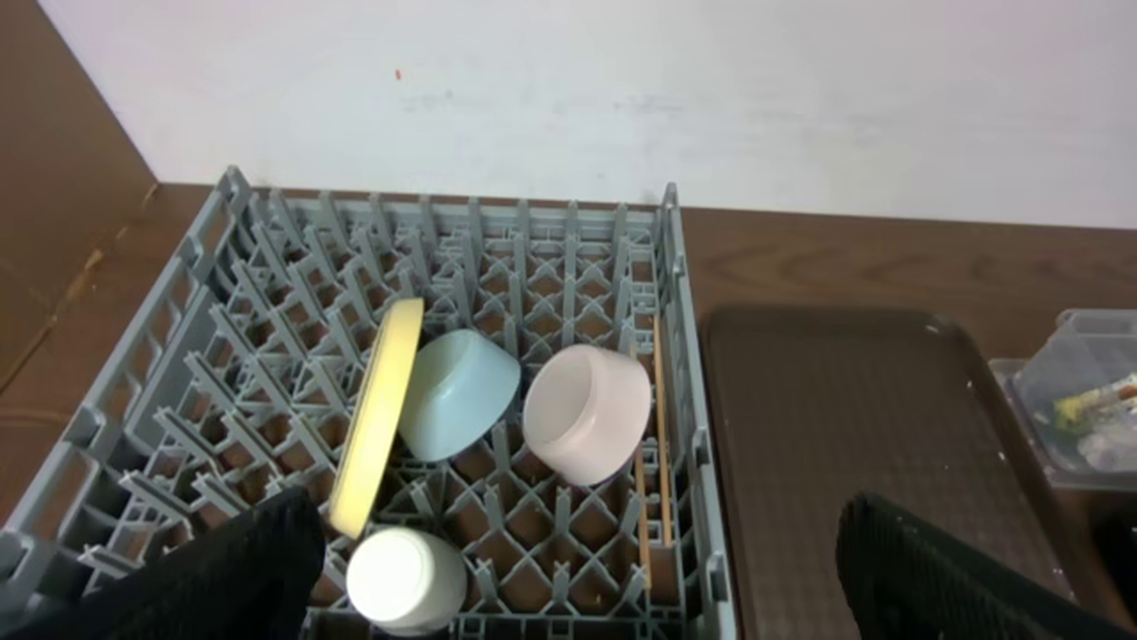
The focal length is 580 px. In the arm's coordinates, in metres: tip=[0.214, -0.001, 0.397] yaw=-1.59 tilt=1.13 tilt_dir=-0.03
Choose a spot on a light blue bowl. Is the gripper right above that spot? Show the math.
Light blue bowl: at (468, 374)
Going straight down, the gripper lands: below the picture
Error right in the picture ≈ -0.069 m
Error up in the picture ≈ 0.216 m
Picture right, in the arm's axes = (cos(yaw), sin(yaw)) = (cos(-1.59), sin(-1.59)) = (-0.019, -1.000)
Picture up, in the arm's axes = (-sin(yaw), cos(yaw)) = (1.000, -0.019)
Move = error right × picture right + error up × picture up = -0.069 × (-0.019, -1.000) + 0.216 × (1.000, -0.019) = (0.217, 0.065) m
New position = tip + move = (0.214, -0.001) + (0.217, 0.065) = (0.431, 0.064) m
Distance to move = √(0.217² + 0.065²) = 0.227 m
Lined up (within 0.02 m)? 0.227 ≥ 0.02, so no
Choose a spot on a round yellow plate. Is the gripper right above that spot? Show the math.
Round yellow plate: at (373, 429)
Going straight down, the gripper lands: below the picture
Error right in the picture ≈ -0.114 m
Error up in the picture ≈ 0.137 m
Picture right, in the arm's axes = (cos(yaw), sin(yaw)) = (cos(-1.59), sin(-1.59)) = (-0.019, -1.000)
Picture up, in the arm's axes = (-sin(yaw), cos(yaw)) = (1.000, -0.019)
Move = error right × picture right + error up × picture up = -0.114 × (-0.019, -1.000) + 0.137 × (1.000, -0.019) = (0.139, 0.111) m
New position = tip + move = (0.214, -0.001) + (0.139, 0.111) = (0.353, 0.110) m
Distance to move = √(0.139² + 0.111²) = 0.178 m
Lined up (within 0.02 m)? 0.178 ≥ 0.02, so no
